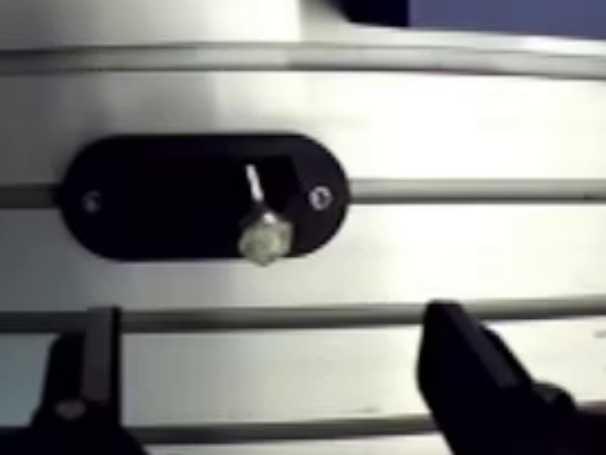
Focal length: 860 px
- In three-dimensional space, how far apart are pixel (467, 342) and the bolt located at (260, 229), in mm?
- ~116 millimetres
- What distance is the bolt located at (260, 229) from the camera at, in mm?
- ~264 millimetres
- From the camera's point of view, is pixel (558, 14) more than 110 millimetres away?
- yes
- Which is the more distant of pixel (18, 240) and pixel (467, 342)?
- pixel (18, 240)
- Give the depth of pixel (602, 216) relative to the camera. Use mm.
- ~345 millimetres
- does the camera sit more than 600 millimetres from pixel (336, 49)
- no
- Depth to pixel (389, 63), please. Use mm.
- ~318 millimetres
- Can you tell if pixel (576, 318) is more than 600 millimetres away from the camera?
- no
